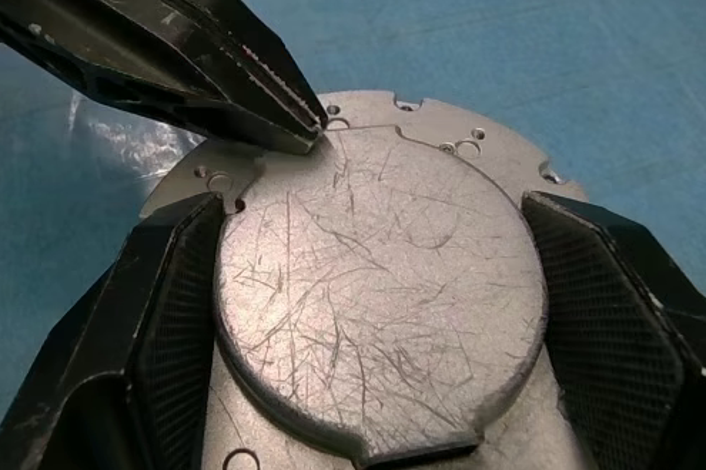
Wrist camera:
which is deeper the lid seen at (x=378, y=285) or the motor housing seen at (x=458, y=123)
motor housing
Could you tell me whether the lid seen at (x=378, y=285) would fit into a gap 7 centimetres wide? (Y/N)
Y
